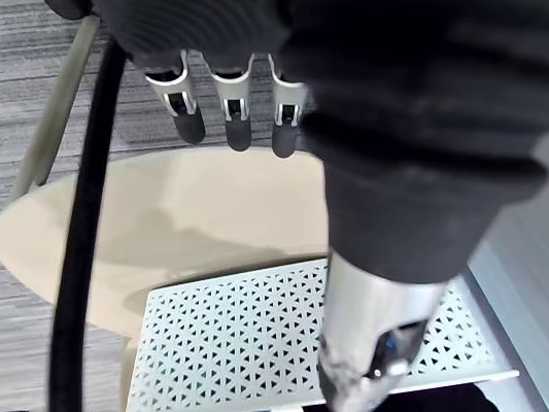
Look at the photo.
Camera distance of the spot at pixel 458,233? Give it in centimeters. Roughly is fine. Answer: Looks like 6 centimeters.
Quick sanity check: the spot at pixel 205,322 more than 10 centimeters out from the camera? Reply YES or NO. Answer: YES
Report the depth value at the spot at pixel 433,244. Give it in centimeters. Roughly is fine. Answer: It's roughly 6 centimeters from the lens.
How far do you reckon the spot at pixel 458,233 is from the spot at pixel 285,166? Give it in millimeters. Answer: Looks like 171 millimeters.
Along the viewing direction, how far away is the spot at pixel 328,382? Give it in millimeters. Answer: Estimated at 113 millimeters.
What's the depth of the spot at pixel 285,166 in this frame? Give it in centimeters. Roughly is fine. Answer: About 22 centimeters from the camera.
